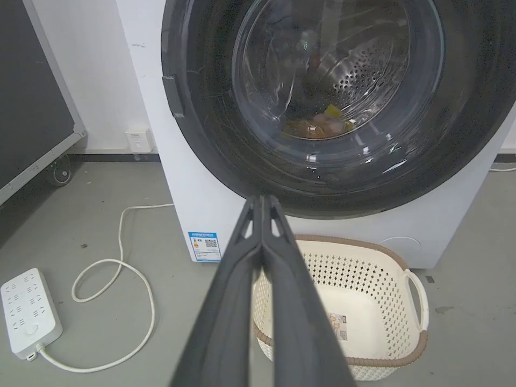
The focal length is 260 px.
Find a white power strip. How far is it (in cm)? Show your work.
Position in the image: (34, 327)
Opposite edges: (6, 323), (54, 306)
Size in pixels = sqrt((54 - 6)^2 + (323 - 306)^2) = 51 px
True size ≈ 11.0 cm
Depth = focal length * true size / size in pixels = 260 * 11.0 / 51 = 56.1 cm
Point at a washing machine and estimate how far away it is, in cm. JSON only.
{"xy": [332, 104], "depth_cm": 45.7}
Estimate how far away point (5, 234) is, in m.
0.853
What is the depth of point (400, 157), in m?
0.433
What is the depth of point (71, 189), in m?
1.049
